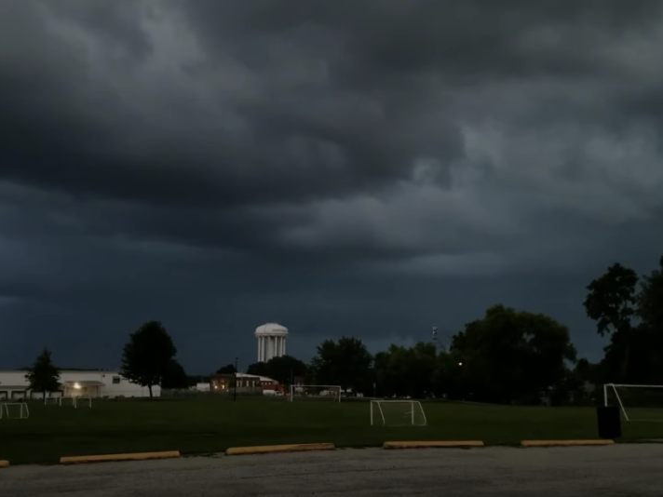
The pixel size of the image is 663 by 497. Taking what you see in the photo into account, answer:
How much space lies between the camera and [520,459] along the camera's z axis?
19382 mm

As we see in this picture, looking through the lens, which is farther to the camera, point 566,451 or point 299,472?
point 566,451

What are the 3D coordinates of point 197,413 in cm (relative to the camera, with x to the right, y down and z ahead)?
(-852, 1054, 5218)

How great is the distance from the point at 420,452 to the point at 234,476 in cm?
689

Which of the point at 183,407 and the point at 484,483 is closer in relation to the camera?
the point at 484,483

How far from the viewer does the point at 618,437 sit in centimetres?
2701

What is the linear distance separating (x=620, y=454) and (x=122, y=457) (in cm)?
1252

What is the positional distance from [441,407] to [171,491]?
5429cm

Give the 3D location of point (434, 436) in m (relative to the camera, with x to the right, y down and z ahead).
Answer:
(3.40, 6.24, 27.26)

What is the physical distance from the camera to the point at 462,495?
43.1 feet

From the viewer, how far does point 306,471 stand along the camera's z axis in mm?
16726

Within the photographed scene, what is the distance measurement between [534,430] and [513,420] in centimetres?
979

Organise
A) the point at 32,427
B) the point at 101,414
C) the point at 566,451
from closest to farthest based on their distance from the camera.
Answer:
the point at 566,451
the point at 32,427
the point at 101,414

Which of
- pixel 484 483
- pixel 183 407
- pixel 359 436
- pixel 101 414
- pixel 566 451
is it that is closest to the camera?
pixel 484 483

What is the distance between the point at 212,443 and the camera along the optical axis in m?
25.4

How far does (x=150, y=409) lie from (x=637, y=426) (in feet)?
132

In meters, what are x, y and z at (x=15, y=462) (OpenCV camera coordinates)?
(-7.94, 5.37, 20.45)

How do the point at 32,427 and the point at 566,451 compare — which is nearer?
the point at 566,451

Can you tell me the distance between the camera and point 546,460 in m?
19.2

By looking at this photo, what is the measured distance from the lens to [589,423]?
3755 centimetres

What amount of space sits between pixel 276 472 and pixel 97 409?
53879 mm

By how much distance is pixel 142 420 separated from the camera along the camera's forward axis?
42640 millimetres

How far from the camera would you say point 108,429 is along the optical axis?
3434cm
